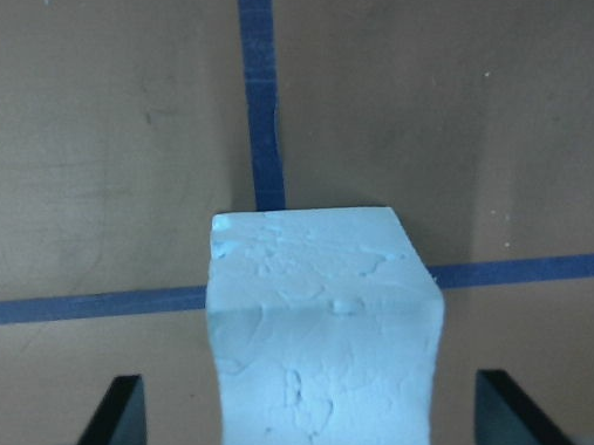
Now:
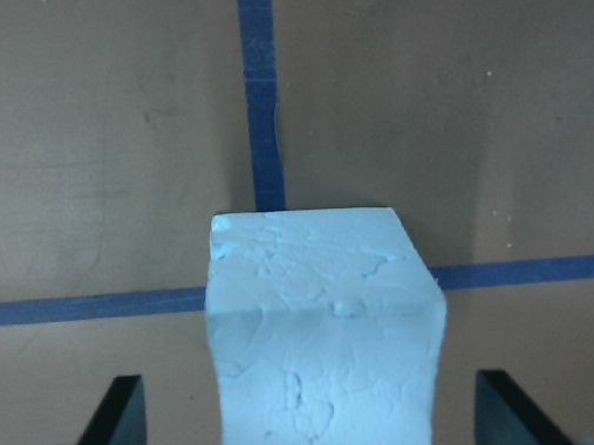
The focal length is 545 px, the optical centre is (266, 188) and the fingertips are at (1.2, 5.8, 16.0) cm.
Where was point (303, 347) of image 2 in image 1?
[302, 344]
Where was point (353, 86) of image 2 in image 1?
[349, 89]
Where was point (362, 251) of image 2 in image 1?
[361, 250]
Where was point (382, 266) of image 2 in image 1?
[381, 265]
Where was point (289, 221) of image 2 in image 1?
[289, 221]
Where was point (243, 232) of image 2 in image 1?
[243, 231]
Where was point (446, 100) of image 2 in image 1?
[445, 100]
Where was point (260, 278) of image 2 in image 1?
[260, 276]
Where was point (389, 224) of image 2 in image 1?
[388, 223]
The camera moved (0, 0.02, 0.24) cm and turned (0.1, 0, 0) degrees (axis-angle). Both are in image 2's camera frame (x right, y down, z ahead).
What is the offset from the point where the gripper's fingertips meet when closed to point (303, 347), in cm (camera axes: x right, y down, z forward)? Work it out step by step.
Match in image 1: (302, 344)
Lens distortion: small
Corrected for the turn = (302, 344) rotated by (-0.1, 0, 0) degrees = (302, 345)
Parallax in y = 345 - 347 = -2 px, too small to triangulate
Estimated depth ≈ 13.3 cm
Right of the camera = (x - centre x) × depth / focal length = (303 - 266) × 13.3 / 545 = 0.9 cm
Down from the camera = (y - centre y) × depth / focal length = (347 - 188) × 13.3 / 545 = 3.9 cm
From the fingertips = (right, down, depth) - fingertips = (0.9, 3.9, 13.3) - (1.2, 5.8, 16.0) = (-0.3, -1.9, -2.7) cm
Is that point where the fingertips would close? no
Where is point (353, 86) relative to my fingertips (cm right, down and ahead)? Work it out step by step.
Match in image 1: (349, 89)
Lens distortion: small
Corrected for the turn = (349, 89) rotated by (-0.1, 0, 0) degrees = (349, 90)
Parallax in x = 349 - 353 = -4 px, too small to triangulate
Estimated depth ≈ 16.5 cm
Right of the camera = (x - centre x) × depth / focal length = (353 - 266) × 16.5 / 545 = 2.6 cm
Down from the camera = (y - centre y) × depth / focal length = (86 - 188) × 16.5 / 545 = -3.1 cm
From the fingertips = (right, down, depth) - fingertips = (2.6, -3.1, 16.5) - (1.2, 5.8, 16.0) = (1.4, -8.9, 0.5) cm
Is that point where the fingertips would close? no
